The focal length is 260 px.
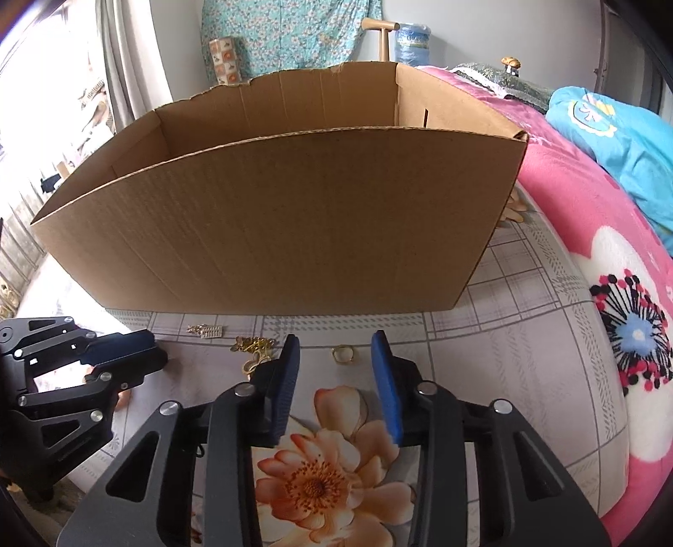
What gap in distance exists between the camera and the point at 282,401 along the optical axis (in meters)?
0.080

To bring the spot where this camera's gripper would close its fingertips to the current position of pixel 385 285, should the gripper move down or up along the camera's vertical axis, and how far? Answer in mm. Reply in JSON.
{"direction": "up", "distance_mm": 33}

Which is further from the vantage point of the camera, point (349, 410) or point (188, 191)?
point (349, 410)

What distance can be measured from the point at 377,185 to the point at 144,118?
0.314 metres

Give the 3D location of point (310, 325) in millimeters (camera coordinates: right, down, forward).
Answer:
(-14, 29, 156)

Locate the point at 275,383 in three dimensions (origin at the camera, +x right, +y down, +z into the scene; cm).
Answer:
(-2.0, 3.7, 8.3)

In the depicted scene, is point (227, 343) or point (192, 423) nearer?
point (192, 423)

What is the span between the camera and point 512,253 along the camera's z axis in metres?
0.160

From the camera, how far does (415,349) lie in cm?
14.1

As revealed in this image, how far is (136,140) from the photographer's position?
7.82 inches

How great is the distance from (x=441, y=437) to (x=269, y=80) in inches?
12.34

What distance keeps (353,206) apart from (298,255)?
0.114 ft

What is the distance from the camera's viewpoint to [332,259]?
4.42 inches

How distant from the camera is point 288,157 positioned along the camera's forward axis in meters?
0.071

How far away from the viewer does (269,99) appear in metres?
0.228

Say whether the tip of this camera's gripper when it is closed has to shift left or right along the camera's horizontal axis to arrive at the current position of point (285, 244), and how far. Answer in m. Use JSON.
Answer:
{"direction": "left", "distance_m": 0.021}

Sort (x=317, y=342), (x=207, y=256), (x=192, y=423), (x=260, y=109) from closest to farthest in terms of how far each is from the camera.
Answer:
(x=192, y=423) → (x=207, y=256) → (x=317, y=342) → (x=260, y=109)

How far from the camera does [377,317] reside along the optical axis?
15.5cm

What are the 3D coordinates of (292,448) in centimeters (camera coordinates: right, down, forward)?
(-2.2, 8.9, 11.2)

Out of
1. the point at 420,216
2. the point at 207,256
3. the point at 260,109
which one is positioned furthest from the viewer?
the point at 260,109

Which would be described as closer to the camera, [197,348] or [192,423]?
[192,423]

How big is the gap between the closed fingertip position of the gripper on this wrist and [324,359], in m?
0.018

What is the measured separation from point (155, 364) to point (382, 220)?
0.160 m

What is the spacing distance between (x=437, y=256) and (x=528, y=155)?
283 mm

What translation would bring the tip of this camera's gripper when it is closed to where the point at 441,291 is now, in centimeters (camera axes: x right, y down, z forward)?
(5.8, -2.9, 0.4)

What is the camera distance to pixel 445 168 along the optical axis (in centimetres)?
7.2

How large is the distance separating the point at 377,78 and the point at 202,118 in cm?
20.6
